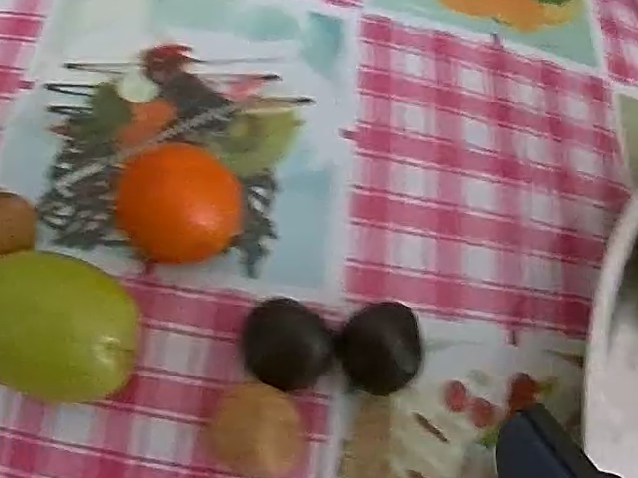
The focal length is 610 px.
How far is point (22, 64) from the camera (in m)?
0.21
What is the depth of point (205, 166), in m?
0.17
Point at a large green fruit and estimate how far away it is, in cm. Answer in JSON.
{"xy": [45, 323], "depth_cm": 14.2}
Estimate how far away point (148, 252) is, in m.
0.17
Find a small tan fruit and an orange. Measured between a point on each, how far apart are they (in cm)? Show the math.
Small tan fruit: pixel (254, 430), depth ≈ 14.9 cm
Orange: pixel (177, 198), depth ≈ 16.5 cm
Difference in the image plane ≈ 6.3 cm
Depth difference = 16.5 - 14.9 = 1.6 cm
Distance = √(difference in the image plane² + depth difference²) = √(6.3² + 1.6²) = 6.5 cm
